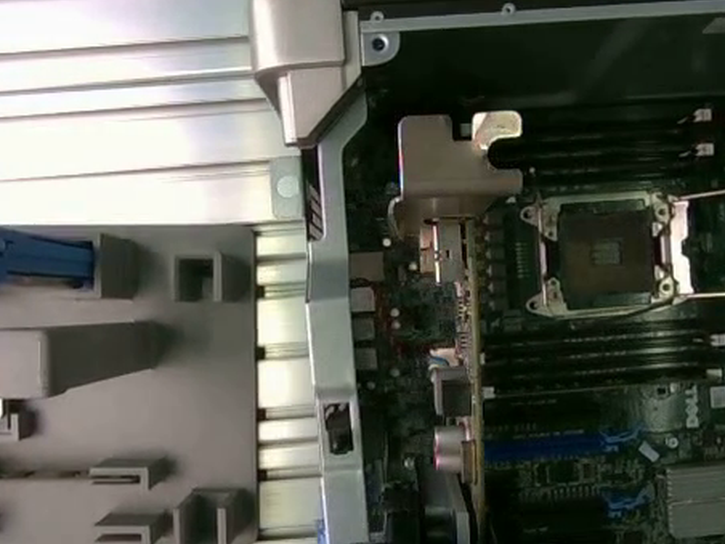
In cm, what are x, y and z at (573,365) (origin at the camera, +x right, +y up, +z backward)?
(13.0, -5.7, -37.7)

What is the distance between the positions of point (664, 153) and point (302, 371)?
0.27 meters

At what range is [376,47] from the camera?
0.25 m

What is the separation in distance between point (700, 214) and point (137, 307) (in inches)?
14.14

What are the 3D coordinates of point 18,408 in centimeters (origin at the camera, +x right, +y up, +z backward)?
(-21.7, -8.7, -41.2)

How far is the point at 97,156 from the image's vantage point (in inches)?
16.77

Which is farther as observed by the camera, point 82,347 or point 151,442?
point 151,442

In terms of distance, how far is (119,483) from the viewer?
0.38m

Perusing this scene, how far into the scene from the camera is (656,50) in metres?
0.30

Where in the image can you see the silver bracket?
(446,166)

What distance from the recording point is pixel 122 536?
0.39 m

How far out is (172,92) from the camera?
1.389ft

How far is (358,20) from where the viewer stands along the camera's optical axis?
0.25m

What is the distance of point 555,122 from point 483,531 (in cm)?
30.8

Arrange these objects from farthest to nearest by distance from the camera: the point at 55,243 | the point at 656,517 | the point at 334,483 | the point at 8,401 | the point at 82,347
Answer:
the point at 8,401 → the point at 656,517 → the point at 55,243 → the point at 82,347 → the point at 334,483

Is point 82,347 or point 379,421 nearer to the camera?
point 82,347

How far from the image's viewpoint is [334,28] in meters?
0.24

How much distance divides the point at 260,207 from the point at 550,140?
18.7 cm
